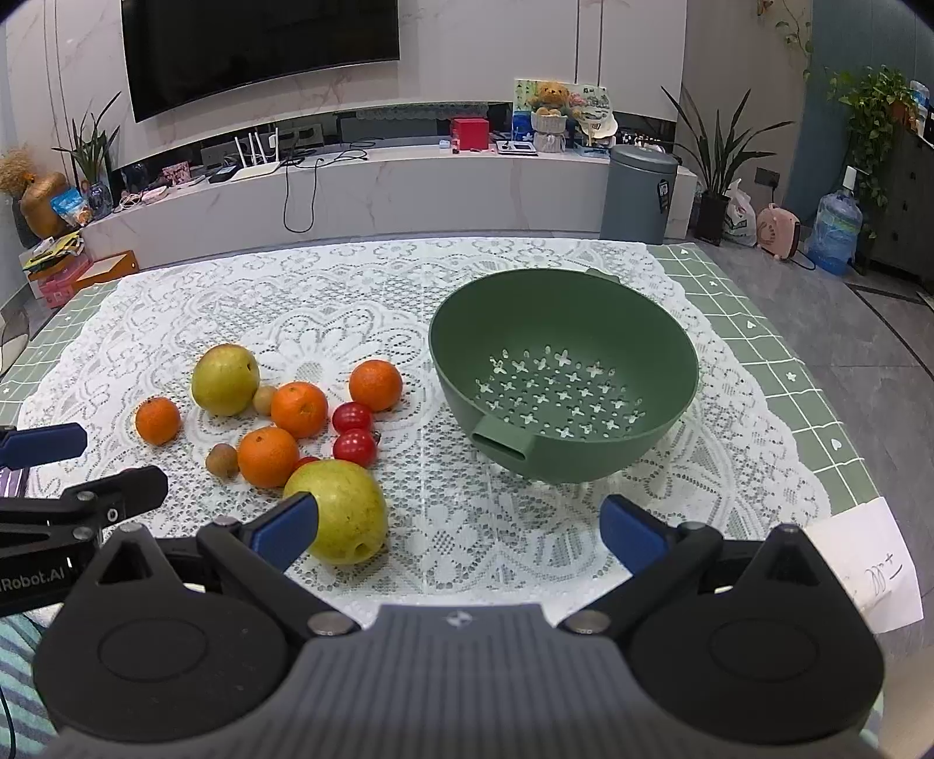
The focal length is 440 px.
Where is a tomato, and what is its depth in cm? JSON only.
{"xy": [355, 446], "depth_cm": 30.5}
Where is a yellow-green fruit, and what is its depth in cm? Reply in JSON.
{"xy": [351, 504], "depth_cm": 23.5}
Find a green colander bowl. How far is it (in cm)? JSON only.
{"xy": [562, 372], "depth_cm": 39.3}
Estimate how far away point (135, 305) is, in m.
0.528
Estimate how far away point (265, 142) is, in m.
1.487
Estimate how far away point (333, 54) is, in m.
1.233
